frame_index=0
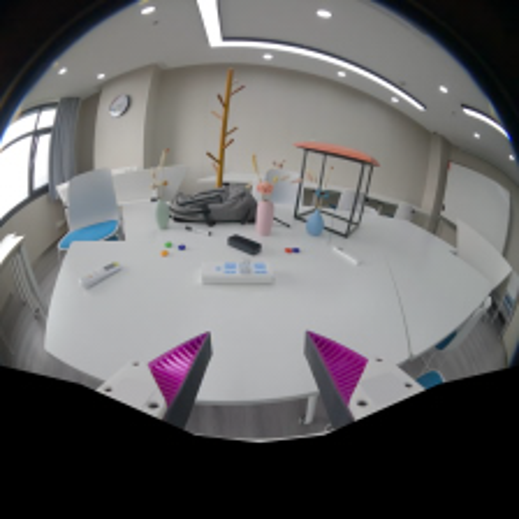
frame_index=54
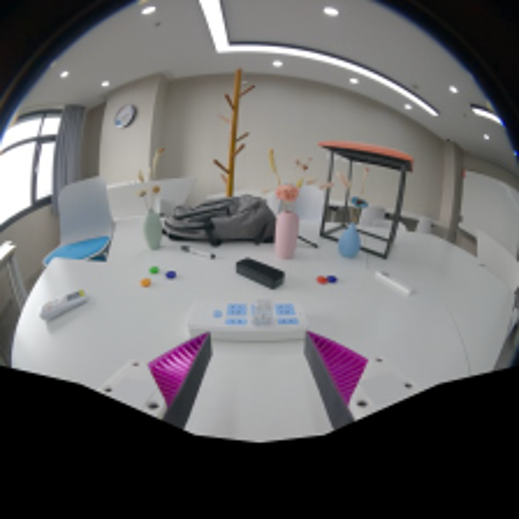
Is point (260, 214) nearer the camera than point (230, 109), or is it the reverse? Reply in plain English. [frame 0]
It's point (260, 214).
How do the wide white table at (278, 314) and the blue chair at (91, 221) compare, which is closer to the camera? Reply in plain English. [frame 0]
The wide white table is closest.
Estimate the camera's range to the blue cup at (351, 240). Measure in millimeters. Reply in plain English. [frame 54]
It's 705 millimetres away.
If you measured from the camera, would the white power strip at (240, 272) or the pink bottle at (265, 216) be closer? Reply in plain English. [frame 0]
The white power strip, by the look of it.
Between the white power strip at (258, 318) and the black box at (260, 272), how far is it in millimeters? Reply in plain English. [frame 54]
Just about 196 millimetres.
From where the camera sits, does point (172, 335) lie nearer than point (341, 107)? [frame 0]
Yes.
